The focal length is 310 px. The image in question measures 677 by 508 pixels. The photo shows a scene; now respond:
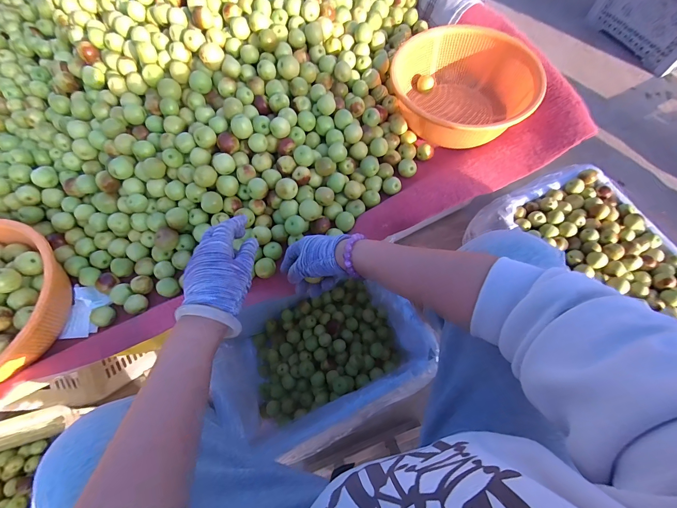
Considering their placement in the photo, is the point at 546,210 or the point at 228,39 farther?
the point at 546,210

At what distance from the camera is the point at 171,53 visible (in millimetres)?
528

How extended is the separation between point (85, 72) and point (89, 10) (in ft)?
0.623

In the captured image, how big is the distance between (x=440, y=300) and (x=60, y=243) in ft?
2.115

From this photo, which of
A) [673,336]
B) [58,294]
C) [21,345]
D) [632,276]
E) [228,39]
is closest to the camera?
[673,336]

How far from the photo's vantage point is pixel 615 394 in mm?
191

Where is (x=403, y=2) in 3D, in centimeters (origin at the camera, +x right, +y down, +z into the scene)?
(14.9, -57.9, 70.7)

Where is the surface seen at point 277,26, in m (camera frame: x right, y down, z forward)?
(-0.110, -0.408, 0.551)

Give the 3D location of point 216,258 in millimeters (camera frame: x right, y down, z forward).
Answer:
(-142, 5, 356)

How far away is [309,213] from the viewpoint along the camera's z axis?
51.4cm

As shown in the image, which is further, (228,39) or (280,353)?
(280,353)

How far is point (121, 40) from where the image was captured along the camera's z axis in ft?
1.834

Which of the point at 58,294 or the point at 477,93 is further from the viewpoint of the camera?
the point at 477,93

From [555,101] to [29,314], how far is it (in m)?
0.924

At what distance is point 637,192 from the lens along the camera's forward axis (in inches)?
40.83

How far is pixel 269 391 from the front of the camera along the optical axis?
709mm

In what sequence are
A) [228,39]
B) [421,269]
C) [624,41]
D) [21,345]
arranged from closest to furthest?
[421,269], [21,345], [228,39], [624,41]

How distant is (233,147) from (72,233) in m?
0.328

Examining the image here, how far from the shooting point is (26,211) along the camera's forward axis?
1.786 ft

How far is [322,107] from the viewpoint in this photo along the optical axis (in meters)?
0.550

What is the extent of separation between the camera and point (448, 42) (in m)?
0.609

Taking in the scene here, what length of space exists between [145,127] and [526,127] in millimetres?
697

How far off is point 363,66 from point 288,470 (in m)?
0.692
